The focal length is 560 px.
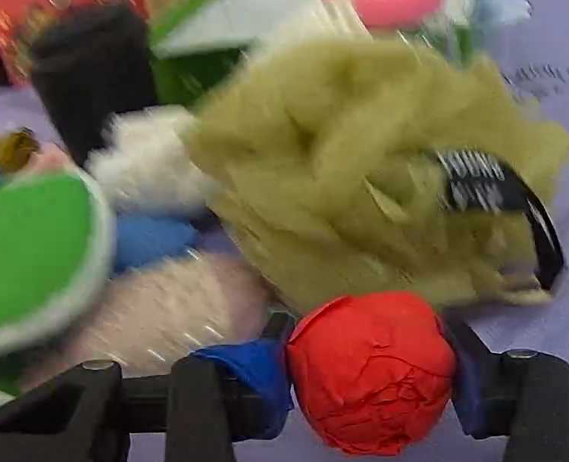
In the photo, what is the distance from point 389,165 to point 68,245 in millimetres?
133

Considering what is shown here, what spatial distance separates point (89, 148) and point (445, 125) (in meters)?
0.247

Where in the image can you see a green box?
(213, 30)

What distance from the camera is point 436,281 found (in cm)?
18.8

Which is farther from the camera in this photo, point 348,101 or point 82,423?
point 348,101

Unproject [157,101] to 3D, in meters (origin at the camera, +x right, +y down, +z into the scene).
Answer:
(-0.084, -0.083, 0.356)

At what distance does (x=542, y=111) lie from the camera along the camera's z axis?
0.337 meters

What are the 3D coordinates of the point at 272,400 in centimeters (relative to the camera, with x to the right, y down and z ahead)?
(-0.3, 3.0, 9.8)

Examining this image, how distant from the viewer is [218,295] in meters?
0.229

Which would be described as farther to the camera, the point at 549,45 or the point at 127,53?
the point at 549,45

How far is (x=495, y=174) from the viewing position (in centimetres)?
15.6

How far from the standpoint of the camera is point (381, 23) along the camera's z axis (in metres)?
0.251

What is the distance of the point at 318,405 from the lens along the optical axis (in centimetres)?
11.0

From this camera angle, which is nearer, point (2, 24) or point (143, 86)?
point (143, 86)

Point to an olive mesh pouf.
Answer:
[372,167]

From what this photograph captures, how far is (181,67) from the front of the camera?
40.5 centimetres

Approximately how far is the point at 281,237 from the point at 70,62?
0.194 meters

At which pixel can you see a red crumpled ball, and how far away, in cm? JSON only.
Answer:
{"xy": [372, 371], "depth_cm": 10.7}

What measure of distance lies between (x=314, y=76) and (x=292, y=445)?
0.421ft

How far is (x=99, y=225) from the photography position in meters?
0.224
